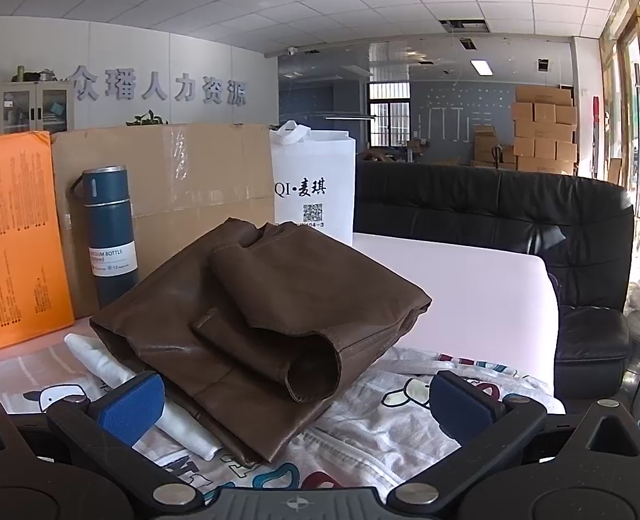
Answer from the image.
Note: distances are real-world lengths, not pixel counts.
> The spot at [201, 44] from the spot at [97, 370], distance?
5.54 m
> I need to know which of the spot at [72, 432] and the spot at [97, 370] is farther from the camera.
The spot at [97, 370]
> Which of the spot at [456, 130] and the spot at [456, 175] is at the front, depth-wise?
The spot at [456, 175]
> When you look at this photo, can you tell me which of the two, the spot at [585, 129] or the spot at [201, 44], is positioned farther away from the camera that took it?
The spot at [201, 44]
> From the spot at [585, 129], how far is the spot at [160, 226]?
4.81 m
> How far away does the spot at [160, 226] sit from the point where this was shot?
0.63 m
> What's the 3D distance the spot at [72, 432] to the spot at [456, 130]?
6.57 m
